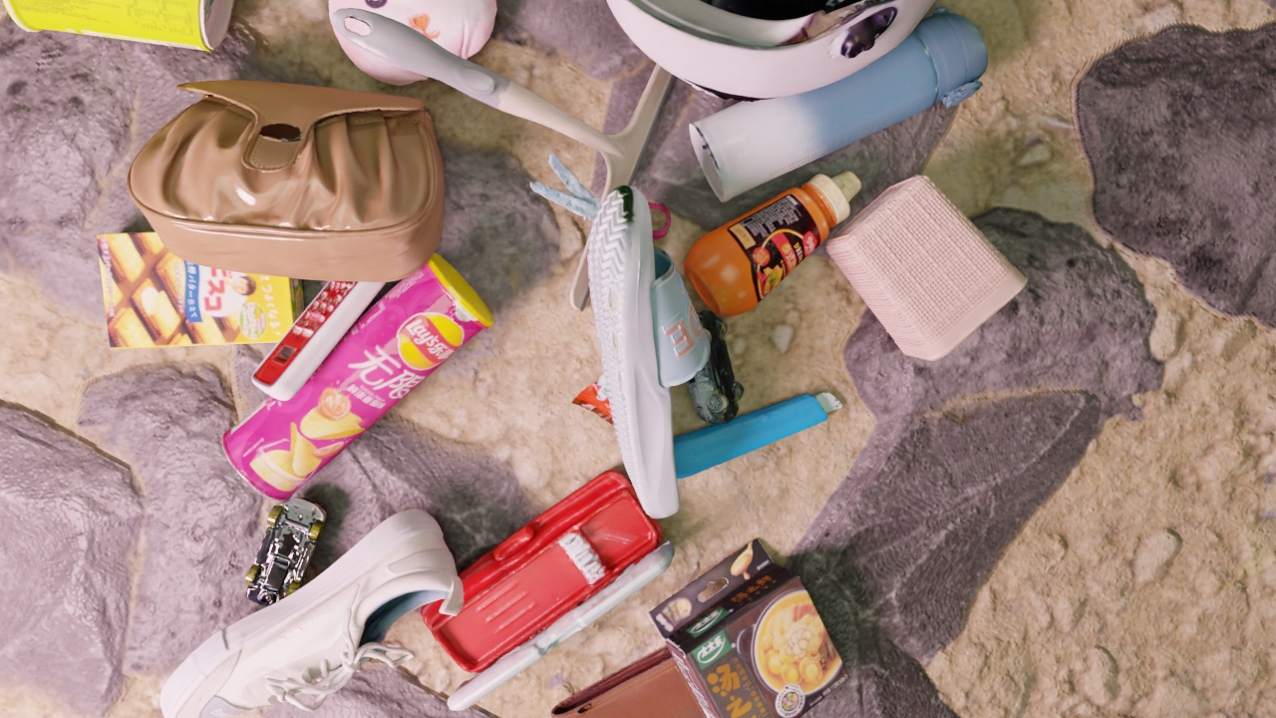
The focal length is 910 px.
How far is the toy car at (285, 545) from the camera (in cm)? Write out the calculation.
Edge pixels: (304, 499), (264, 606)
Actual size ≈ 9.0 cm
Apparent size = sqrt((304 - 264)^2 + (606 - 499)^2) = 114 px
Distance from the camera = focal length * actual size / apparent size = 910 * 9.0 / 114 = 71.8 cm
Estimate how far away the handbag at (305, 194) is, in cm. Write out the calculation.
Edge pixels: (129, 168), (444, 200)
Actual size ≈ 22.2 cm
Apparent size = sqrt((444 - 129)^2 + (200 - 168)^2) = 317 px
Distance from the camera = focal length * actual size / apparent size = 910 * 22.2 / 317 = 63.7 cm
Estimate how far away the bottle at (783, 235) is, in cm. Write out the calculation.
Edge pixels: (704, 303), (850, 171)
Actual size ≈ 15.0 cm
Apparent size = sqrt((850 - 704)^2 + (303 - 171)^2) = 197 px
Distance from the camera = focal length * actual size / apparent size = 910 * 15.0 / 197 = 69.3 cm
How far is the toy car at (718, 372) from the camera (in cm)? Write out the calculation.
Edge pixels: (698, 313), (728, 421)
Actual size ≈ 8.8 cm
Apparent size = sqrt((728 - 698)^2 + (421 - 313)^2) = 112 px
Distance from the camera = focal length * actual size / apparent size = 910 * 8.8 / 112 = 71.5 cm
